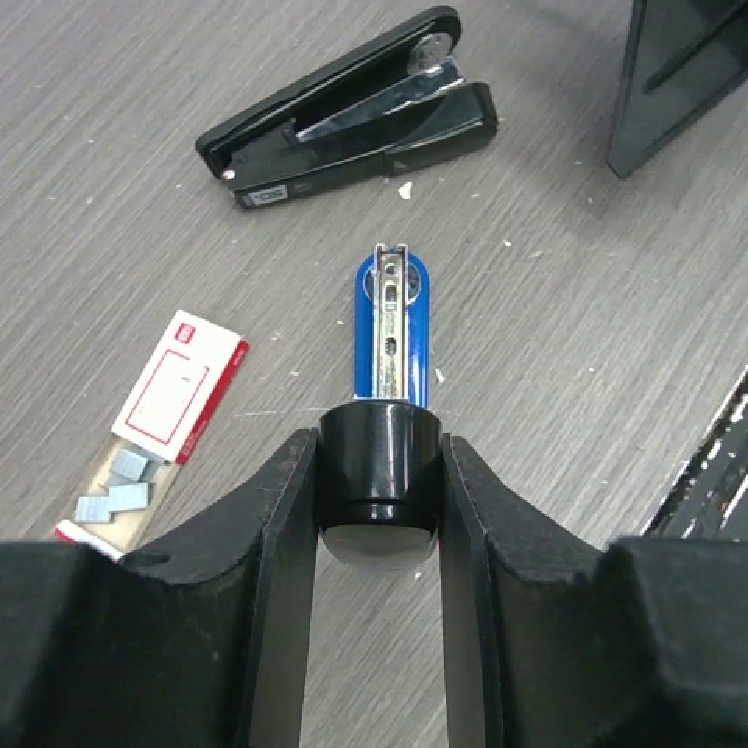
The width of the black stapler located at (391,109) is 5.9 centimeters.
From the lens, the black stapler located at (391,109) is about 31.8 centimeters away.
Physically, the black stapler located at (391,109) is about 13.6 centimeters in length.
